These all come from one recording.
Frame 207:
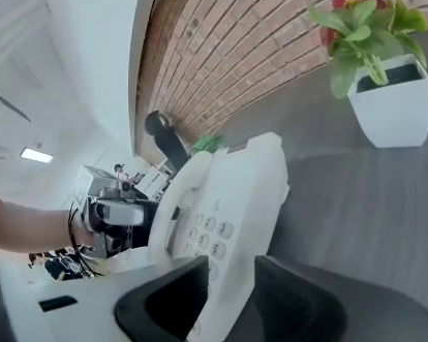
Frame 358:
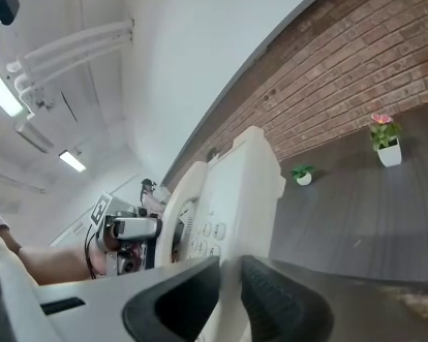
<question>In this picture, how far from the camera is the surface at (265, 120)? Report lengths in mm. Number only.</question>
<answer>1083</answer>
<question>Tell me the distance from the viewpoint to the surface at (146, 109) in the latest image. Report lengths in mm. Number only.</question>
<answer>2158</answer>
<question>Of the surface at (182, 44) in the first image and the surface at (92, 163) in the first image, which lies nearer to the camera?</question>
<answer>surface at (182, 44) in the first image</answer>
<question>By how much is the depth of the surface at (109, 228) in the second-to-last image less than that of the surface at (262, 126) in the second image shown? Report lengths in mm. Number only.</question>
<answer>886</answer>
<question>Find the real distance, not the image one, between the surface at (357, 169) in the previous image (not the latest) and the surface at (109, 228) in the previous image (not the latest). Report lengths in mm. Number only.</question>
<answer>364</answer>
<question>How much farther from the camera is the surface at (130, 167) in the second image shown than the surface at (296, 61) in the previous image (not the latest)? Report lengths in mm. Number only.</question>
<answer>4107</answer>
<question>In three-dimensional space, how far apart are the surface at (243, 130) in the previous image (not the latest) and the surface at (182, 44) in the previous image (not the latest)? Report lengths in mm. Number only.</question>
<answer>602</answer>
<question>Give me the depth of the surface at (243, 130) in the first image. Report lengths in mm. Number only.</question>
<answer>485</answer>
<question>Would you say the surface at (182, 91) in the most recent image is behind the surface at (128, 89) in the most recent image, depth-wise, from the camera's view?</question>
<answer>No</answer>
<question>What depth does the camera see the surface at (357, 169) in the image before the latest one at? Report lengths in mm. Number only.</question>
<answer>118</answer>
